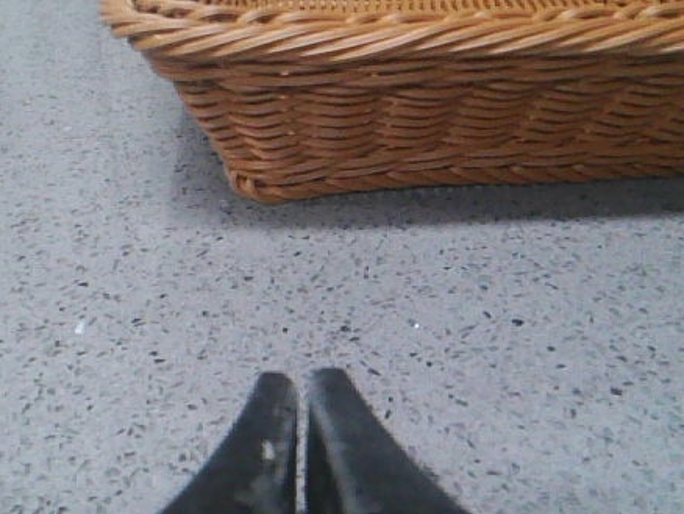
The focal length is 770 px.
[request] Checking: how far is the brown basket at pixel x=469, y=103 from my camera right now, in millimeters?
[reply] I'd estimate 208 mm.
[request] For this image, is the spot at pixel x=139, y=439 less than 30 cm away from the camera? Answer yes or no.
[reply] yes
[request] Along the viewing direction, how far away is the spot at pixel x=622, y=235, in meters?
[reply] The spot at pixel x=622, y=235 sits about 0.237 m away.
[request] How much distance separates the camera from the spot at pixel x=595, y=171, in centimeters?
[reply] The camera is 25.2 cm from the spot at pixel x=595, y=171.
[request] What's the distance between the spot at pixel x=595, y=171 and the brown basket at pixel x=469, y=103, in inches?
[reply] Looks like 2.6 in.
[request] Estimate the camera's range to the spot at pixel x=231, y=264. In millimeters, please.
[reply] 220 mm from the camera.
